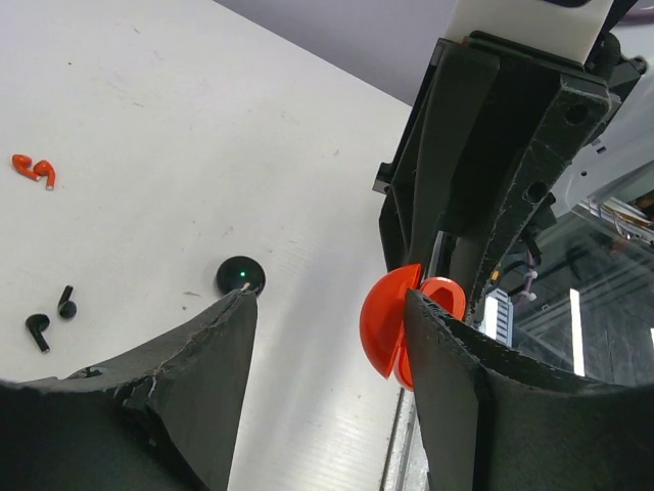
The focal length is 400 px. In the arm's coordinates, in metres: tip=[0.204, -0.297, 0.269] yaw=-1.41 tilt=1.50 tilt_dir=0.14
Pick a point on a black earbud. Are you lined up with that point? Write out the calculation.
Black earbud: pixel (37, 322)
Going straight down, the gripper lands at: (235, 429)
Error right in the picture: about -0.174 m
Error up in the picture: about 0.065 m
Picture right, in the arm's axes = (cos(yaw), sin(yaw)) = (cos(-1.41), sin(-1.41)) = (0.160, -0.987)
Picture up, in the arm's axes = (-sin(yaw), cos(yaw)) = (0.987, 0.160)
Move = error right * picture right + error up * picture up = -0.174 * (0.160, -0.987) + 0.065 * (0.987, 0.160) = (0.036, 0.182) m
Target = tip + move = (0.204, -0.297) + (0.036, 0.182) = (0.240, -0.115) m
Length of the move = sqrt(0.036^2 + 0.182^2) = 0.186 m
Lined up (within 0.02 m)? 0.186 >= 0.02, so no
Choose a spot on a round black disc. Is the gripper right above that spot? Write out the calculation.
Round black disc: pixel (239, 273)
Going straight down, the gripper lands at: (235, 429)
Error right in the picture: about -0.020 m
Error up in the picture: about 0.139 m
Picture right, in the arm's axes = (cos(yaw), sin(yaw)) = (cos(-1.41), sin(-1.41)) = (0.160, -0.987)
Picture up, in the arm's axes = (-sin(yaw), cos(yaw)) = (0.987, 0.160)
Move = error right * picture right + error up * picture up = -0.020 * (0.160, -0.987) + 0.139 * (0.987, 0.160) = (0.134, 0.042) m
Target = tip + move = (0.204, -0.297) + (0.134, 0.042) = (0.338, -0.255) m
Length of the move = sqrt(0.134^2 + 0.042^2) = 0.140 m
Lined up (within 0.02 m)? 0.140 >= 0.02, so no
